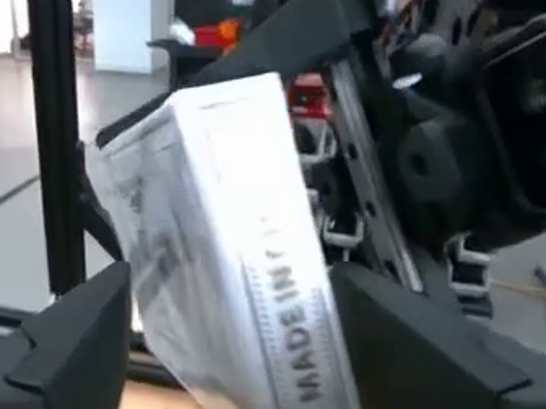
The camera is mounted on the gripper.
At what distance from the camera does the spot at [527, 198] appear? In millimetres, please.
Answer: The depth is 155 mm.
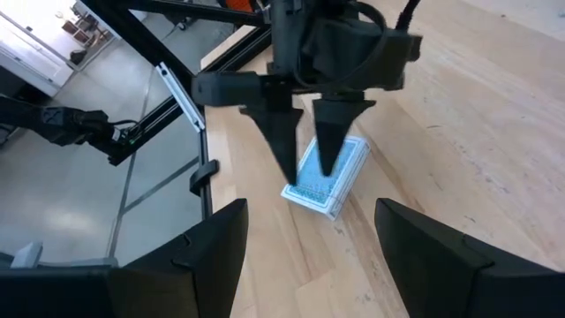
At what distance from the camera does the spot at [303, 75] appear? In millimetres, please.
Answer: The depth is 205 mm.
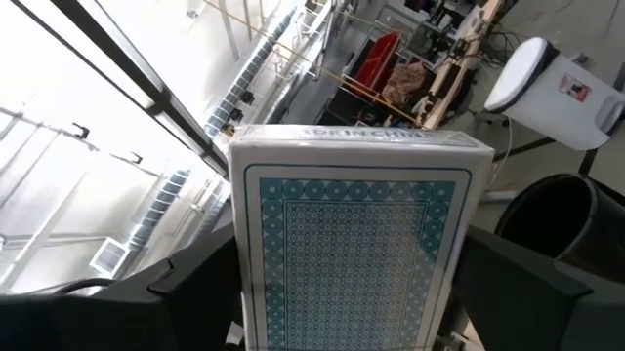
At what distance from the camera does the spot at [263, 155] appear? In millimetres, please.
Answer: The depth is 77 mm.
